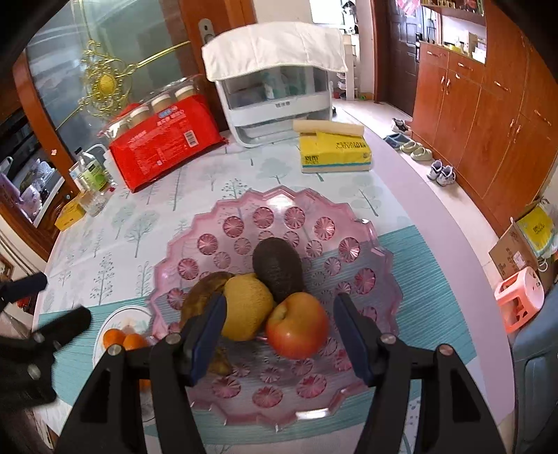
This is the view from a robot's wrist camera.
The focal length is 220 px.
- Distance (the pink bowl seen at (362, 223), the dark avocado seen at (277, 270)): 4.3 in
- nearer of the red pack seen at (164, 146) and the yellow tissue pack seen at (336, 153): the yellow tissue pack
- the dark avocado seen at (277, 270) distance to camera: 9.1 in
